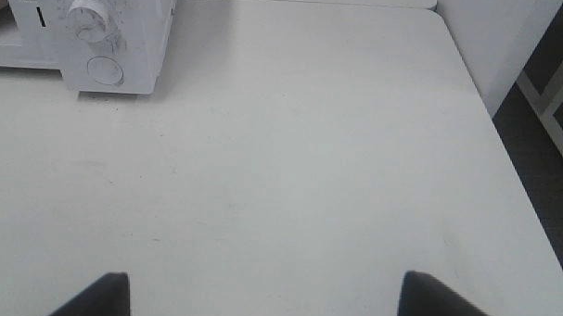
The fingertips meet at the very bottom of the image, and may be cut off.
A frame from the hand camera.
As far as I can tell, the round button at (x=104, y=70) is 19 inches from the camera.
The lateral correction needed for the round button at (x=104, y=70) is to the left.
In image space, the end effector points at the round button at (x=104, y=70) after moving up.
